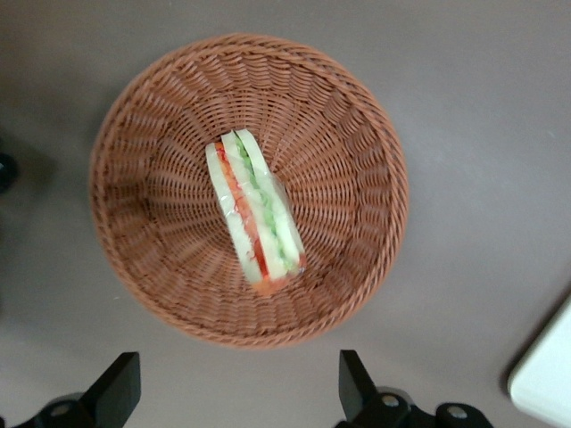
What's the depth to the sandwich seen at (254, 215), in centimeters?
The camera is 27.9 cm from the sandwich seen at (254, 215).
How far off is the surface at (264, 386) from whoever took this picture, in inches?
16.4 in or so.
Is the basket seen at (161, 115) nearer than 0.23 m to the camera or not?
No
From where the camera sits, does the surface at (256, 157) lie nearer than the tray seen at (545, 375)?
Yes
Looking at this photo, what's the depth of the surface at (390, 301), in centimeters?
Roughly 39.6 cm from the viewpoint.
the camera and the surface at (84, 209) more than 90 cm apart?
No
